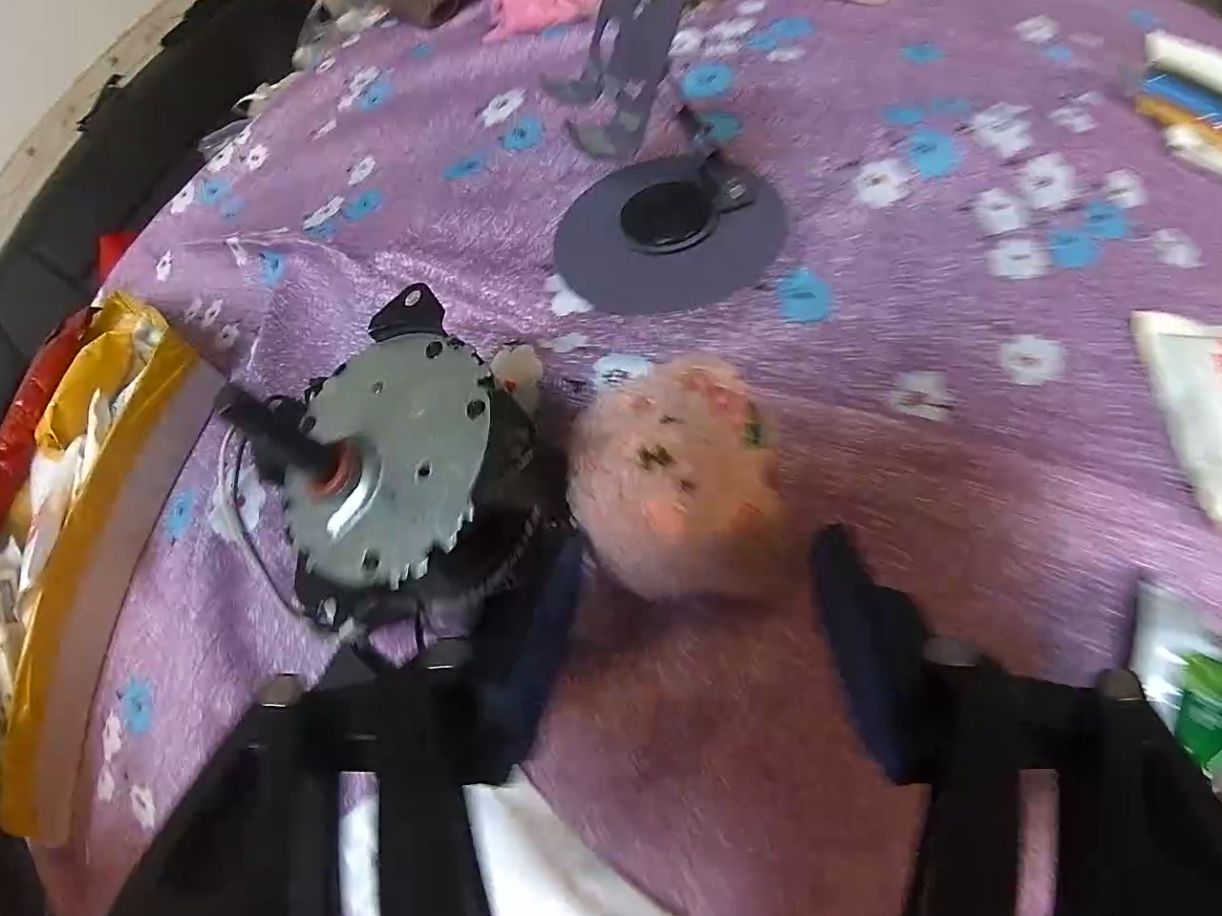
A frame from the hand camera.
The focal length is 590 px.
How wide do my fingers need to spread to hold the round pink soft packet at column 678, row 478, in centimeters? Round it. 4 centimeters.
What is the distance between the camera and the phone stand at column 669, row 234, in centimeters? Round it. 19 centimeters.
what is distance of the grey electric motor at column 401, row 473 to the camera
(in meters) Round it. 0.11 meters.
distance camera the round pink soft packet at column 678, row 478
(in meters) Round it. 0.11 meters.
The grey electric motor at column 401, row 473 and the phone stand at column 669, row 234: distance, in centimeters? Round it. 12 centimeters.
